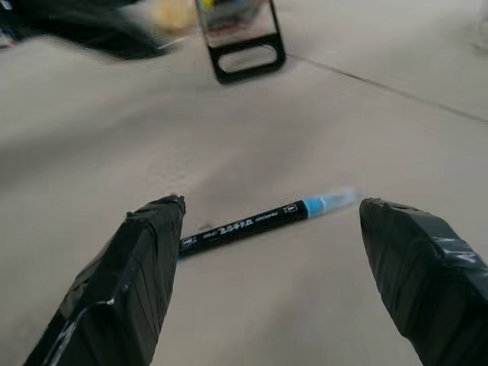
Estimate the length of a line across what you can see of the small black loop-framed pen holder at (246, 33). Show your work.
Actual span ≈ 7.5 cm
Opposite edges: (205, 43), (279, 26)
Span in the image = sqrt((279 - 205)^2 + (43 - 26)^2) = 76 px
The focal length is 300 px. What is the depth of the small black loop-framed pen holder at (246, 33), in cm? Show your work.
Distance = focal length * actual span / span in the image = 300 * 7.5 / 76 = 29.6 cm
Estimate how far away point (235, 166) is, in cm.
21.6
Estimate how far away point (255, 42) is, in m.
0.30
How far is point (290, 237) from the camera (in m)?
0.17
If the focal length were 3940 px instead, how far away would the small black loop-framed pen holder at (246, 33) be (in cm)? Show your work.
Distance = focal length * actual span / span in the image = 3940 * 7.5 / 76 = 388.8 cm
